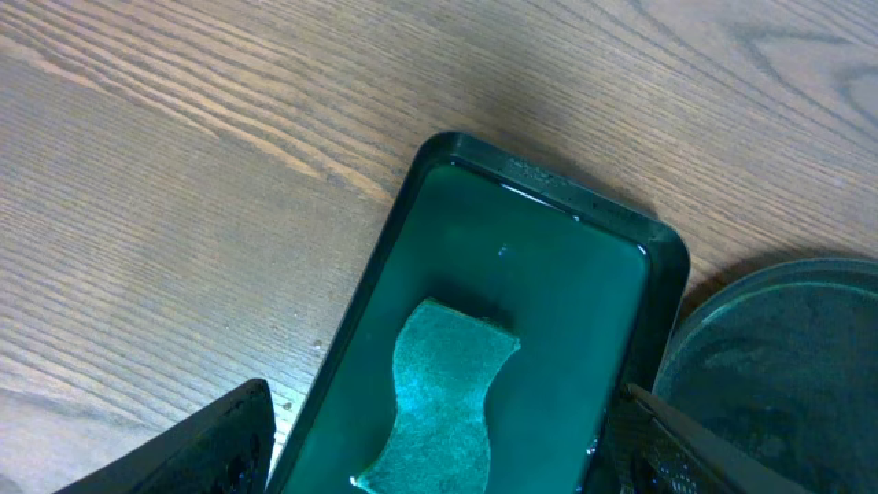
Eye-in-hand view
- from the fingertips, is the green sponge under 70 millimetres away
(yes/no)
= No.
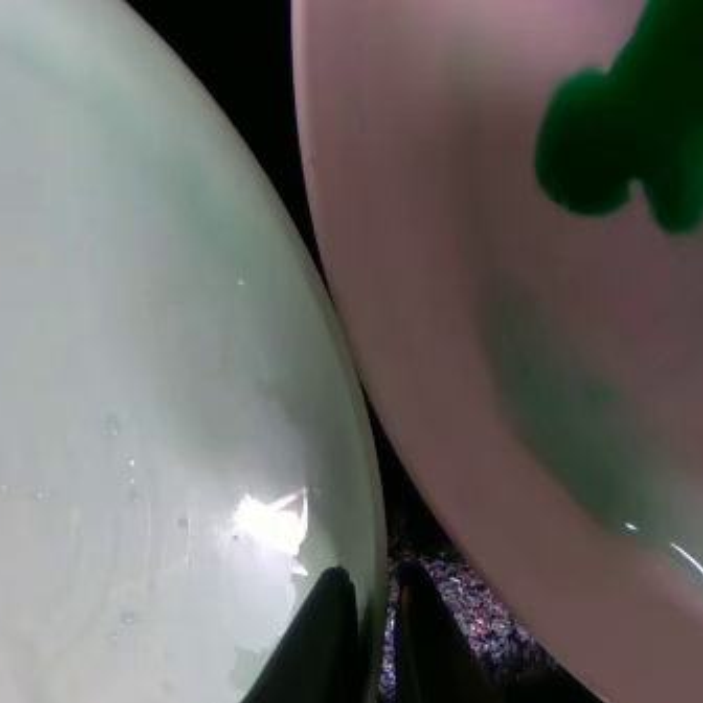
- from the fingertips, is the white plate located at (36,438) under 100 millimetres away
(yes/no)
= Yes.
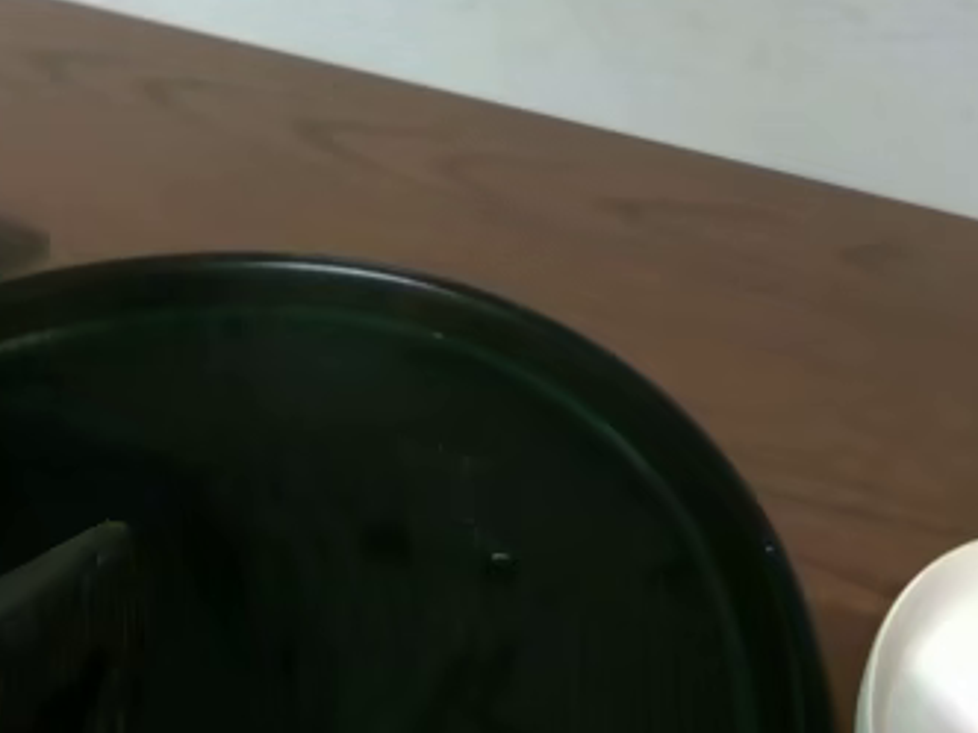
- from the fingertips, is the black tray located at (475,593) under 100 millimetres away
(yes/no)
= No.
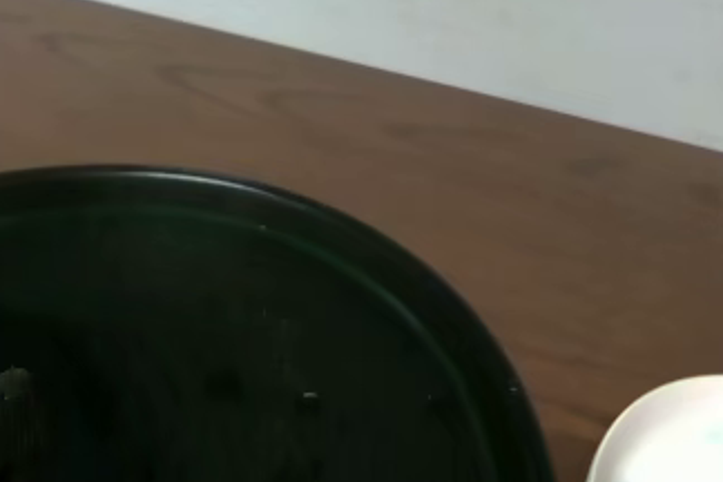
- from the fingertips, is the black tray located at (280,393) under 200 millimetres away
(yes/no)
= No.
